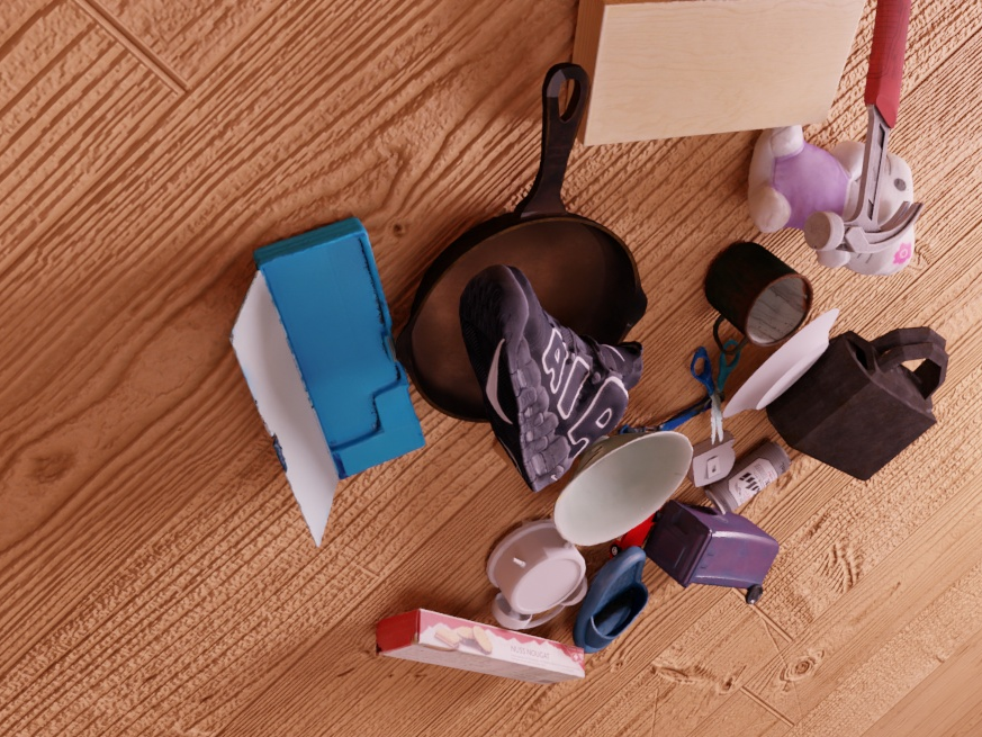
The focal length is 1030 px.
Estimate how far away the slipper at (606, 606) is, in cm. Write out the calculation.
Edge pixels: (646, 555), (575, 644)
Real size across the view ~ 14.0 cm
Apparent size = sqrt((646 - 575)**2 + (644 - 555)**2) = 114 px
Depth = focal length * real size / apparent size = 1030 * 14.0 / 114 = 126.5 cm
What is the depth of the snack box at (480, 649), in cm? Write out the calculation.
Edge pixels: (376, 627), (584, 665)
Real size across the view ~ 24.4 cm
Apparent size = sqrt((584 - 376)**2 + (665 - 627)**2) = 211 px
Depth = focal length * real size / apparent size = 1030 * 24.4 / 211 = 119.1 cm
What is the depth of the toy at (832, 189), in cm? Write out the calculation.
Edge pixels: (747, 200), (915, 200)
Real size across the view ~ 16.7 cm
Apparent size = 915 - 747 = 168 px
Depth = focal length * real size / apparent size = 1030 * 16.7 / 168 = 102.4 cm
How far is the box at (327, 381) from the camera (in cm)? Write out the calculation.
Edge pixels: (354, 218), (317, 544)
Real size across the view ~ 27.6 cm
Apparent size = sqrt((354 - 317)**2 + (544 - 218)**2) = 328 px
Depth = focal length * real size / apparent size = 1030 * 27.6 / 328 = 86.7 cm
